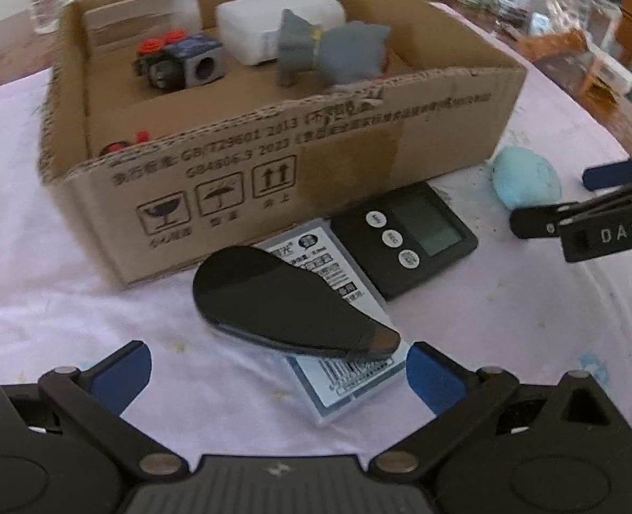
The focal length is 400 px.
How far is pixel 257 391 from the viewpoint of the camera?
158mm

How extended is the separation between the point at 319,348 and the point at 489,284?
10.7cm

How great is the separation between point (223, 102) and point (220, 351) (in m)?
0.158

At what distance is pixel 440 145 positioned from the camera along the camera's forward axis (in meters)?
0.208

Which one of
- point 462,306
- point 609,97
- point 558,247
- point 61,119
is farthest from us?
point 609,97

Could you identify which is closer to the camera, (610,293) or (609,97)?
(610,293)

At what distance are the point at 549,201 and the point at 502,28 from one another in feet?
1.221

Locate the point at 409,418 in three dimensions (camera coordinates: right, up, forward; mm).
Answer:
(41, -68, 158)

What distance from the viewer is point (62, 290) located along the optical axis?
17.1cm

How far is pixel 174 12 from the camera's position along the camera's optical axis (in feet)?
0.852

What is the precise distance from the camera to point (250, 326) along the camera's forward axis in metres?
0.150

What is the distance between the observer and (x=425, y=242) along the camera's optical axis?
202 mm

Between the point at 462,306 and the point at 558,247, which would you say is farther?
the point at 558,247

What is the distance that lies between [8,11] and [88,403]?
1.325 m

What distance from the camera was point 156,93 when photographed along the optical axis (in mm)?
244

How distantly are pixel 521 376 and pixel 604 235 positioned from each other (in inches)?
3.04

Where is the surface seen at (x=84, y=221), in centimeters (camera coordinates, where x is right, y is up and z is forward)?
(-8.5, 1.3, 13.1)

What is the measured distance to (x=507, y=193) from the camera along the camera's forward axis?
0.223m

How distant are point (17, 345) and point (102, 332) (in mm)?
47

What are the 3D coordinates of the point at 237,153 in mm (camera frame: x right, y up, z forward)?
(-29, 39, 145)

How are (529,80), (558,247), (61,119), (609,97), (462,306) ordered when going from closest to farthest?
(61,119), (462,306), (558,247), (529,80), (609,97)

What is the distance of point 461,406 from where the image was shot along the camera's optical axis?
79 millimetres

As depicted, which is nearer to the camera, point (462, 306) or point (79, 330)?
point (79, 330)
